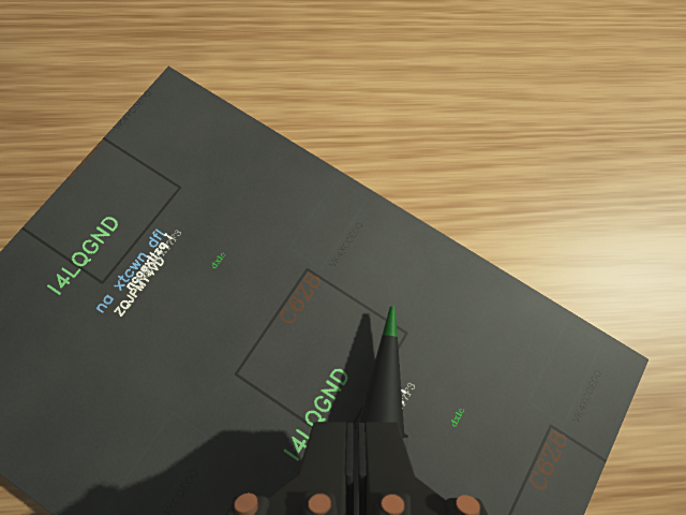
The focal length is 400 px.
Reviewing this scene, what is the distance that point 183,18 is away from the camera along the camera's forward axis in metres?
0.200

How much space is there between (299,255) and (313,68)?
10.1cm

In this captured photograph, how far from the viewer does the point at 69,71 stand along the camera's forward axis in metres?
0.190

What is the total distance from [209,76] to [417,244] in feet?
0.424

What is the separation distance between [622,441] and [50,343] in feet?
0.733

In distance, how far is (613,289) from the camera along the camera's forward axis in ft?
0.580

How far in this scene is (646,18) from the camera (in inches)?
8.43

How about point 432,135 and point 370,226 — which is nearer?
point 370,226

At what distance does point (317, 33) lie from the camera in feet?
0.662

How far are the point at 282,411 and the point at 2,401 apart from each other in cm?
9.7

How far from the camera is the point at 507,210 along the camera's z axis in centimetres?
18.3

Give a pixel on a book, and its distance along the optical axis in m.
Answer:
(273, 330), 0.149 m

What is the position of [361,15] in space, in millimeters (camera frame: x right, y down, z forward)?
(10, -125, 206)

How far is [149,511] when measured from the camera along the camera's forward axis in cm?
13.3

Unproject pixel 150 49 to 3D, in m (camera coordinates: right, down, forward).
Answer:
(-0.094, -0.101, 0.195)

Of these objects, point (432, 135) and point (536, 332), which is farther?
point (432, 135)

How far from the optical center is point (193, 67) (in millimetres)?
194
